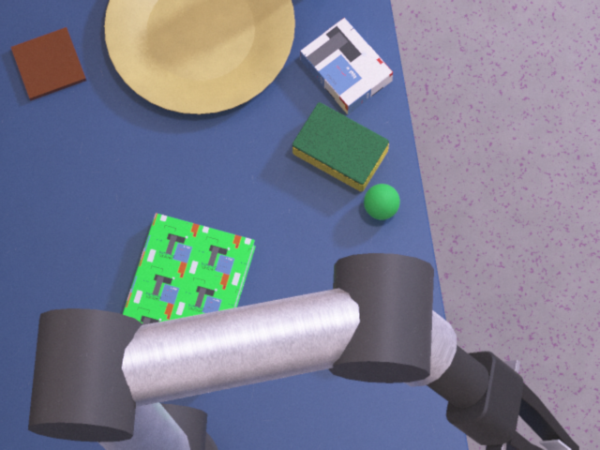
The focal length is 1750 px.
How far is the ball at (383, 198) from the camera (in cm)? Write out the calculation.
Physical size ≈ 4.1 cm
Endpoints: (369, 213), (394, 189)
Apparent size = √((394 − 369)² + (213 − 189)²) = 35 px
Depth = focal length × physical size / apparent size = 1750 × 4.1 / 35 = 205.0 cm
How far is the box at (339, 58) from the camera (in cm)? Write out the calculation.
Physical size ≈ 9.7 cm
Endpoints: (320, 36), (372, 95)
Apparent size = √((372 − 320)² + (95 − 36)²) = 79 px
Depth = focal length × physical size / apparent size = 1750 × 9.7 / 79 = 214.9 cm
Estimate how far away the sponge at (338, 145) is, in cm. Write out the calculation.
Physical size ≈ 10.2 cm
Endpoints: (303, 126), (376, 167)
Apparent size = √((376 − 303)² + (167 − 126)²) = 84 px
Depth = focal length × physical size / apparent size = 1750 × 10.2 / 84 = 212.5 cm
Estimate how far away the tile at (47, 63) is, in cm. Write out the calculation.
Physical size ≈ 7.1 cm
Endpoints: (21, 73), (76, 53)
Apparent size = √((76 − 21)² + (73 − 53)²) = 59 px
Depth = focal length × physical size / apparent size = 1750 × 7.1 / 59 = 210.6 cm
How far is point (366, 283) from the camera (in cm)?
154.7
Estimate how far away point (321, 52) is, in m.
2.134
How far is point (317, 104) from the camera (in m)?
2.110
